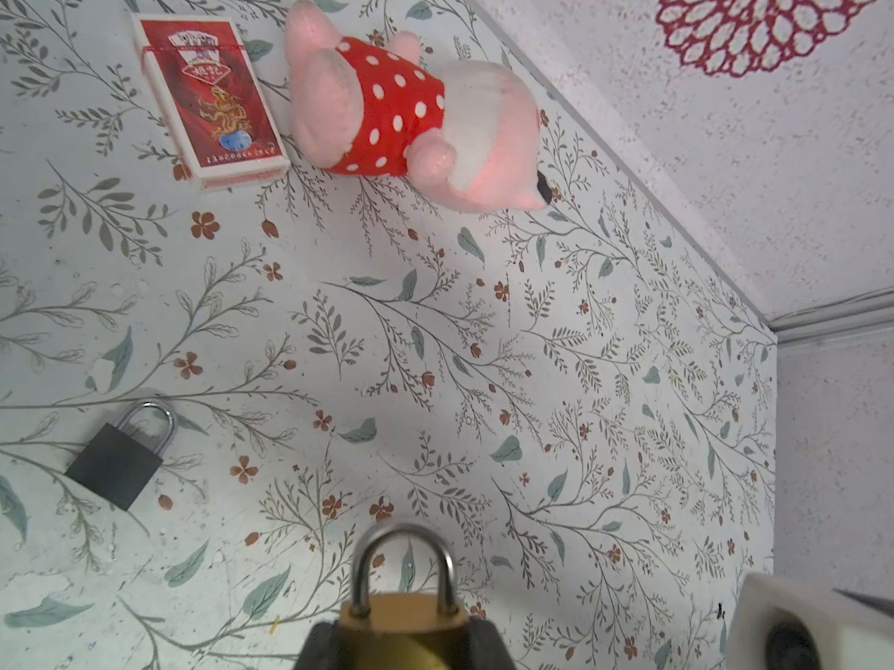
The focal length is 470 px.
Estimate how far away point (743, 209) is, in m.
0.588
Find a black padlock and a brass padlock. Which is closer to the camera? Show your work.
Black padlock: at (113, 466), depth ≈ 22.6 cm
Brass padlock: at (402, 632), depth ≈ 8.3 cm
Comparison: 8.3 < 22.6
Closer to the camera: brass padlock
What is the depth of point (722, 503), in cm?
53.3
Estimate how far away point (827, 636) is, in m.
0.100
